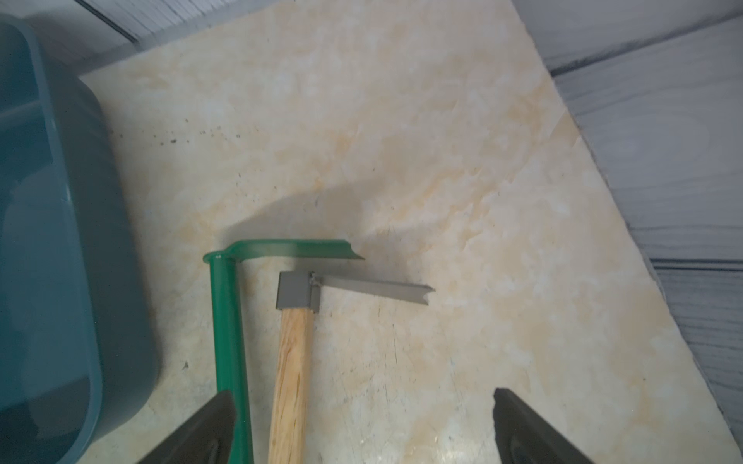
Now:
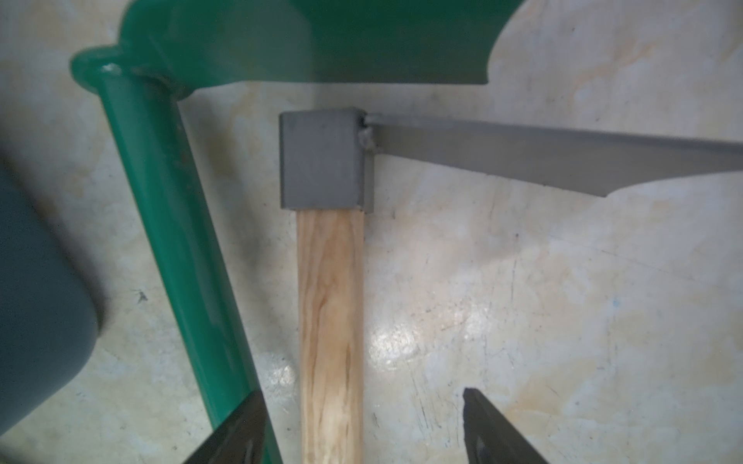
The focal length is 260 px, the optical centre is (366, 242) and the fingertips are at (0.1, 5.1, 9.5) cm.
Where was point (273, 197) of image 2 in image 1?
[272, 306]
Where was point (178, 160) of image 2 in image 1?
[234, 289]
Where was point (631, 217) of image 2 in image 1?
[446, 315]
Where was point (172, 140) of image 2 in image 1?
[233, 281]
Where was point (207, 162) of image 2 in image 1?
[242, 289]
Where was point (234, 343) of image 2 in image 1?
[242, 390]
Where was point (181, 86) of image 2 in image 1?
[240, 259]
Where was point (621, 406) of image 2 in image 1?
[477, 438]
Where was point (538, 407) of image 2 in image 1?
[426, 442]
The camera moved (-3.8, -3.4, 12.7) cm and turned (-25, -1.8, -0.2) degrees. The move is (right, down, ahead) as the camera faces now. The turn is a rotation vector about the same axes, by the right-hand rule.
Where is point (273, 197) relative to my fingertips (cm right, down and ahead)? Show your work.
Same point in image 1: (272, 306)
Lens distortion: small
Without the rotation = (272, 306) rotated by (25, 1.8, 0.2) degrees = (282, 190)
Disparity in x = 282 - 273 = 9 px, too small to triangulate
Depth: about 12.3 cm
Right of the camera = (x - centre x) * depth / focal length = (273 - 366) * 12.3 / 260 = -4.4 cm
Down from the camera = (y - centre y) * depth / focal length = (197 - 242) * 12.3 / 260 = -2.1 cm
Offset = (right, down, depth) - fingertips = (-4.4, -2.1, 12.3) - (0.1, 5.1, 9.5) = (-4.5, -7.2, 2.8) cm
Between the fingers? no
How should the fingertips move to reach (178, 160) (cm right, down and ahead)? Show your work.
Same point in image 1: (234, 289)
Lens distortion: small
Without the rotation = (234, 289) rotated by (25, 1.8, 0.2) degrees = (242, 173)
Disparity in x = 242 - 178 = 64 px
Pixels from centre = 242 - 366 = -124 px
Depth = (focal length * move right - pixels from centre * move ahead) / disparity = (260 * (-3.8) - (-124) * 12.7) / 64 = (-988 - (-1574.8)) / 64 = 586.8 / 64 = 9.2 cm
Right of the camera: about -6.7 cm
Down from the camera: about -2.7 cm
Offset = (right, down, depth) - fingertips = (-6.7, -2.7, 9.2) - (0.1, 5.1, 9.5) = (-6.8, -7.8, -0.3) cm
Between the fingers? no
